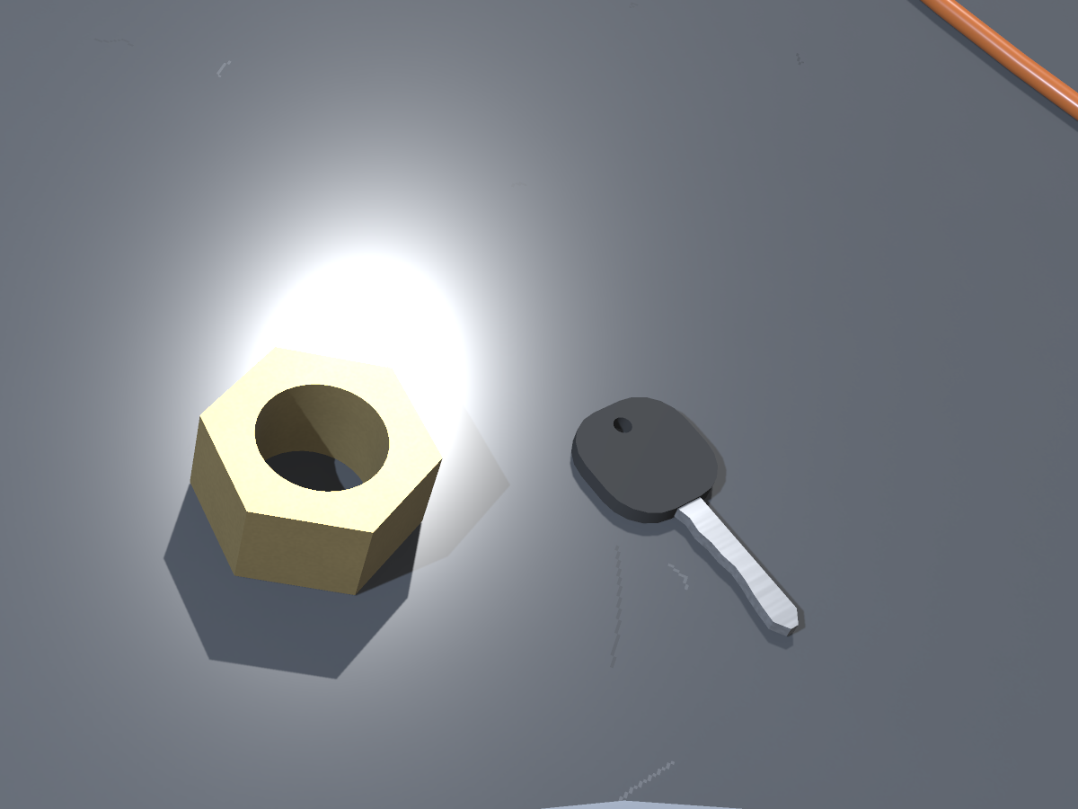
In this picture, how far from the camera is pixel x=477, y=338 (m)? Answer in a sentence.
The estimated depth of pixel x=477, y=338 from the camera is 0.382 m.

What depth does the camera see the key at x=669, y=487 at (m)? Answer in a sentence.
As far as I can tell, the key at x=669, y=487 is 0.364 m from the camera.

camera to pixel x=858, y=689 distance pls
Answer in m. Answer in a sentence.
Pixel x=858, y=689 lies at roughly 0.348 m from the camera.

